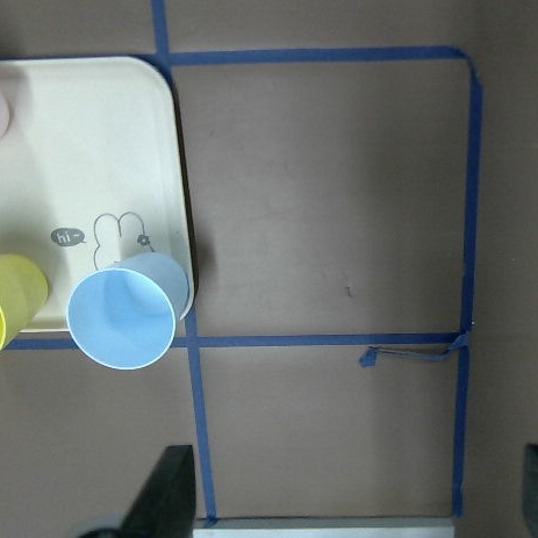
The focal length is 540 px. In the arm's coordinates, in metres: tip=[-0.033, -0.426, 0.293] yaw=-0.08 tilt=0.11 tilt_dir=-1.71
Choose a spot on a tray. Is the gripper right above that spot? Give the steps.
Tray: at (76, 192)
Going straight down, the gripper lands at: (341, 249)
Gap right in the image ≈ -0.215 m
Gap up in the image ≈ 0.052 m
Image right, in the arm's axes = (cos(yaw), sin(yaw)) = (cos(-0.08), sin(-0.08)) = (0.997, -0.080)
Image up, in the arm's axes = (-sin(yaw), cos(yaw)) = (0.080, 0.997)
Move = gap right · image right + gap up · image up = -0.215 · (0.997, -0.080) + 0.052 · (0.080, 0.997) = (-0.210, 0.069) m
New position = tip + move = (-0.033, -0.426) + (-0.210, 0.069) = (-0.243, -0.357) m
Length of the move = √((-0.210)² + 0.069²) = 0.221 m
Lined up (within 0.02 m)? 0.221 ≥ 0.02, so no
